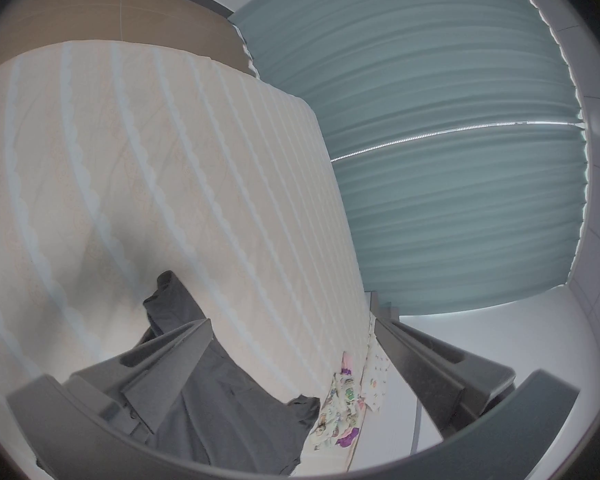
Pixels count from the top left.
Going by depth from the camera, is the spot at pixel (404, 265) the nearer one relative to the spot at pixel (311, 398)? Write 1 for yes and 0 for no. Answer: 0
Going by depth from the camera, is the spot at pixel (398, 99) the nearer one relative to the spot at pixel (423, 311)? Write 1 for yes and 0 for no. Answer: 1
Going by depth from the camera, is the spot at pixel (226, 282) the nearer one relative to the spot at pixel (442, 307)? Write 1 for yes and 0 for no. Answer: 1
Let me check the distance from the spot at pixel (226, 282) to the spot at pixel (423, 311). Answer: It comes to 215.2 centimetres.
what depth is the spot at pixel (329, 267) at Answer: About 70.3 centimetres.
